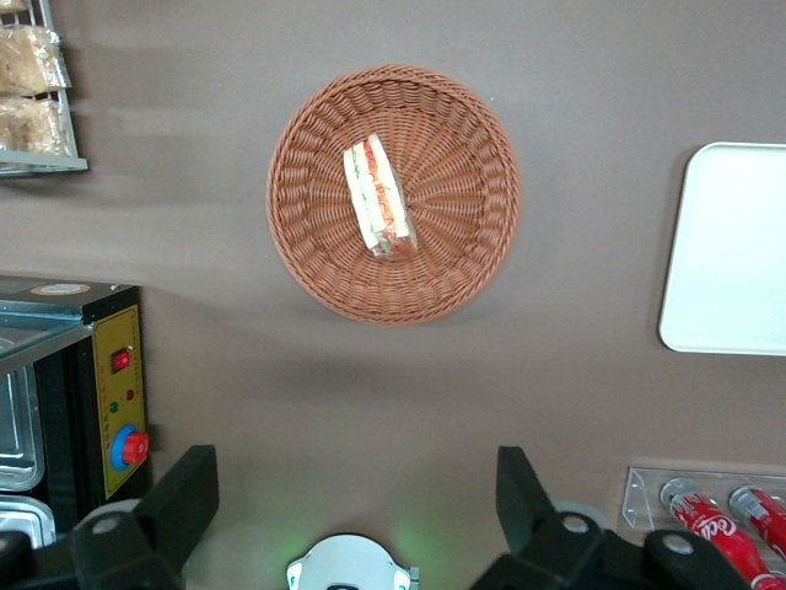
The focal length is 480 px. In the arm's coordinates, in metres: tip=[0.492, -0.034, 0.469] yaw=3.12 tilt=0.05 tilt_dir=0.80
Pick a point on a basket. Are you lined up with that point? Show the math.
Basket: at (473, 263)
Spot straight below the gripper: (397, 270)
Offset right in the picture ≈ 0.094 m
Offset up in the picture ≈ 0.010 m
Picture right, in the arm's axes = (cos(yaw), sin(yaw)) = (cos(3.12), sin(3.12)) = (-1.000, 0.022)
Picture up, in the arm's axes = (-sin(yaw), cos(yaw)) = (-0.022, -1.000)
Move = offset right × picture right + offset up × picture up = 0.094 × (-1.000, 0.022) + 0.010 × (-0.022, -1.000) = (-0.094, -0.008) m
Target = tip + move = (0.492, -0.034) + (-0.094, -0.008) = (0.398, -0.042) m
Distance to move = √((-0.094)² + (-0.008)²) = 0.094 m
Lined up (within 0.02 m)? 0.094 ≥ 0.02, so no
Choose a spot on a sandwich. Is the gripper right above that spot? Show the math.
Sandwich: at (377, 200)
Spot straight below the gripper: (397, 270)
Offset right in the picture ≈ -0.017 m
Offset up in the picture ≈ 0.086 m
Picture right, in the arm's axes = (cos(yaw), sin(yaw)) = (cos(3.12), sin(3.12)) = (-1.000, 0.022)
Picture up, in the arm's axes = (-sin(yaw), cos(yaw)) = (-0.022, -1.000)
Move = offset right × picture right + offset up × picture up = -0.017 × (-1.000, 0.022) + 0.086 × (-0.022, -1.000) = (0.015, -0.086) m
Target = tip + move = (0.492, -0.034) + (0.015, -0.086) = (0.507, -0.120) m
Distance to move = √(0.015² + (-0.086)²) = 0.087 m
Lined up (within 0.02 m)? 0.087 ≥ 0.02, so no
